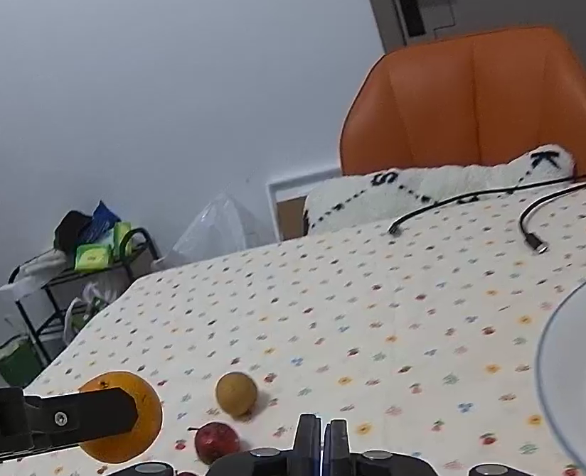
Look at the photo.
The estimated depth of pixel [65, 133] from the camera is 1.90 meters.
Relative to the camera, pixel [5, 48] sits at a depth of 1.81 meters.
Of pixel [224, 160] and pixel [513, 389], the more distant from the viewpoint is pixel [224, 160].
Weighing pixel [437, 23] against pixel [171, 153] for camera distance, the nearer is pixel [437, 23].
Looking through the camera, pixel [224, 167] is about 1.85 meters away.
